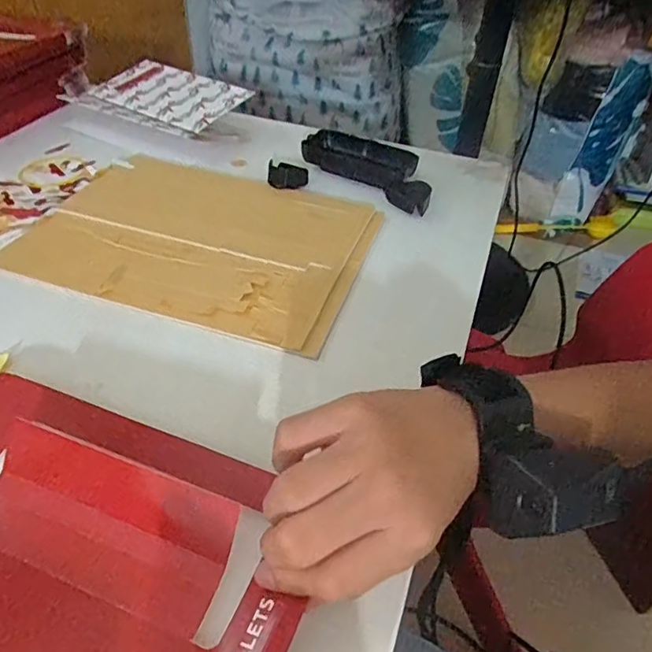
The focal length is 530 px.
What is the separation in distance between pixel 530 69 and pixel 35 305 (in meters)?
1.326

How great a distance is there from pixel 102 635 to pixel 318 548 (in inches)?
3.93

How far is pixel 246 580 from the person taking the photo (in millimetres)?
220

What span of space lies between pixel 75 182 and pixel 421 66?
1.003 meters

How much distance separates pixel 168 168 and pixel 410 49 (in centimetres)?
91.3

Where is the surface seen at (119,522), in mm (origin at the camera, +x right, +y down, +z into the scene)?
(-94, 89, 238)

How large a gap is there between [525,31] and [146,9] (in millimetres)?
853

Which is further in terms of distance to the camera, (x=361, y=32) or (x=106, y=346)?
(x=361, y=32)

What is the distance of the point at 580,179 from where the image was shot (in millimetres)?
1410

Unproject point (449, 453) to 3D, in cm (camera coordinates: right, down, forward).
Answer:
(5.2, 5.4, 22.3)

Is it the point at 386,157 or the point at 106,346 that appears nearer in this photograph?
the point at 106,346

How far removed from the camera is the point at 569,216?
4.893 ft

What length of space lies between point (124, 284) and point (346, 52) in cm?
103.4

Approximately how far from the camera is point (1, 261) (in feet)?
1.282

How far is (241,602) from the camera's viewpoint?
21.6cm

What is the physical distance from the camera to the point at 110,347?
33.5cm

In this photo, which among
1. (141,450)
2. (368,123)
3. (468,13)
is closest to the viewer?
(141,450)

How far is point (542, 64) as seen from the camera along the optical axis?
1.263 meters

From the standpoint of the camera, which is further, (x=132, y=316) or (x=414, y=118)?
(x=414, y=118)

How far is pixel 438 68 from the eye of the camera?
124.6 centimetres

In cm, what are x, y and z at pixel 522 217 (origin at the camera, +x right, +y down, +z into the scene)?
(59.9, -33.0, 160.5)

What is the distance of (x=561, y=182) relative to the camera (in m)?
1.435

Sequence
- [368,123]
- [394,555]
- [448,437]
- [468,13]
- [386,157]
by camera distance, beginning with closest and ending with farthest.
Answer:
[394,555] → [448,437] → [386,157] → [468,13] → [368,123]
